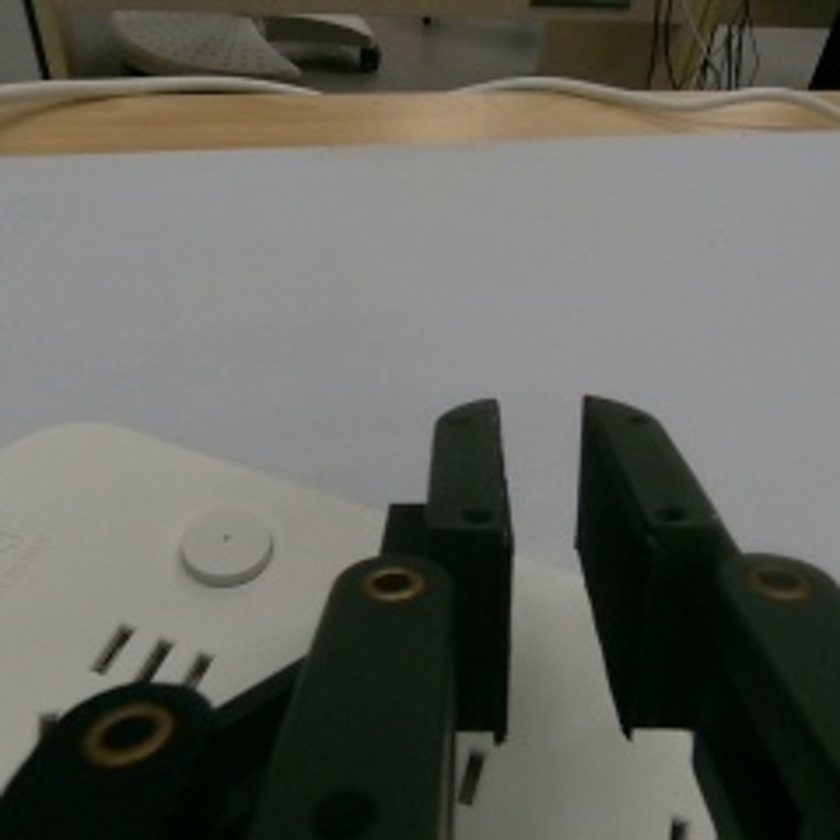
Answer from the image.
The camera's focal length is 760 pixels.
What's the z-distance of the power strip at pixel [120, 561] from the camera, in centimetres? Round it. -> 12 centimetres
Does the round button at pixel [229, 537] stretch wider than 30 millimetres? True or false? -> false
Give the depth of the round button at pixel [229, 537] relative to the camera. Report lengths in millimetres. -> 123 millimetres
